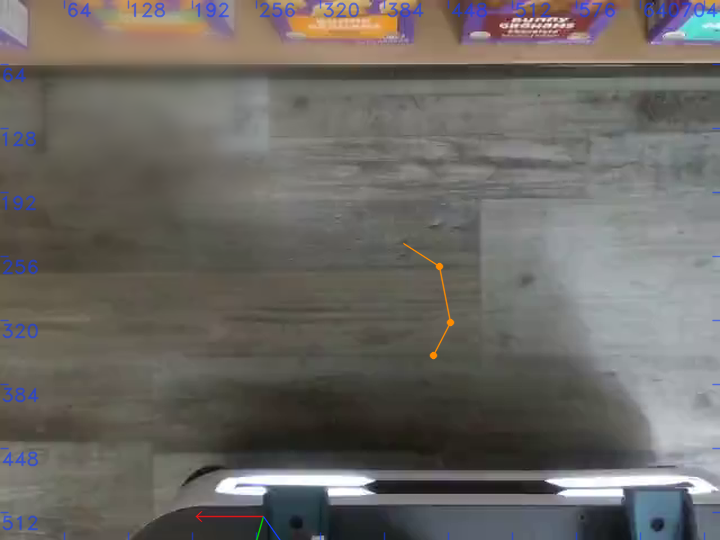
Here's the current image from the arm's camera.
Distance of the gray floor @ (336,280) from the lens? 796mm
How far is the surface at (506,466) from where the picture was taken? 795mm
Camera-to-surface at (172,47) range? 726mm
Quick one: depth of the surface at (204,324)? 801mm
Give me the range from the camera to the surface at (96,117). 802mm
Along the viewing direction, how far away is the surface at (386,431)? 797mm
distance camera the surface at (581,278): 788mm
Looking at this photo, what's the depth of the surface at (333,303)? 796mm
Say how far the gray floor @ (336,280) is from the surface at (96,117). 341mm
